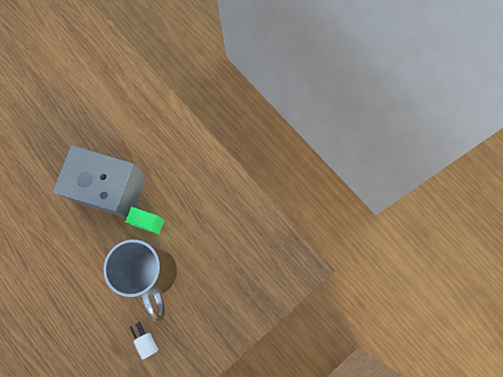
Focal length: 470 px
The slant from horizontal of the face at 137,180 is 90 deg.
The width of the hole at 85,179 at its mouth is 22 millimeters.
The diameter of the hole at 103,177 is 9 millimeters.
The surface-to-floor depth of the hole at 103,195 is 6 millimeters.
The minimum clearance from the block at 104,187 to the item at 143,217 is 11 millimeters.
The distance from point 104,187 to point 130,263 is 115 millimeters.
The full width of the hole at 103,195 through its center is 11 millimeters.
